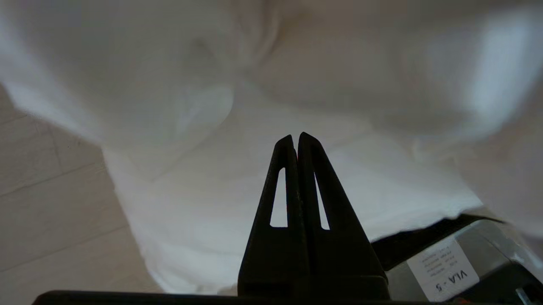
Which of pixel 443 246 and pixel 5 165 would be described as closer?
pixel 443 246

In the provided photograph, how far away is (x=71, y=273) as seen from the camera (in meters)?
0.785

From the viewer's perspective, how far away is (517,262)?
0.510 metres

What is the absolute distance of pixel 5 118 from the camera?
78.3cm

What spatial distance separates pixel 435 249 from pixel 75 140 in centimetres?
93.9

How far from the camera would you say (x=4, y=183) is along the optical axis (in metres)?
0.781

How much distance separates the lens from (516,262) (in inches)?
20.08

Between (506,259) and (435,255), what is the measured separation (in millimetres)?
135

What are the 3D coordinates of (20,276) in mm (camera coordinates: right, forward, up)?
(-716, 781, -340)

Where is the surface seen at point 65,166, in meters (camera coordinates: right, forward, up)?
(-0.599, 0.791, -0.027)

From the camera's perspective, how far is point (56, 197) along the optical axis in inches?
31.07

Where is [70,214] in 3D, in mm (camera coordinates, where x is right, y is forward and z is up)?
(-584, 791, -165)

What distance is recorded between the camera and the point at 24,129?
2.577 feet

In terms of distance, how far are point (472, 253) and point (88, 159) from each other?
3.156 ft

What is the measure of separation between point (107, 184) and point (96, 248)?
7.41 inches

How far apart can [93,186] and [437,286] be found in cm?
88.5

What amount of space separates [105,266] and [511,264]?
968 millimetres

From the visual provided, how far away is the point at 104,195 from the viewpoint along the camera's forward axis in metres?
0.794

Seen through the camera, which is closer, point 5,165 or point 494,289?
point 494,289

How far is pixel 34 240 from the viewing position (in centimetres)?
78.5
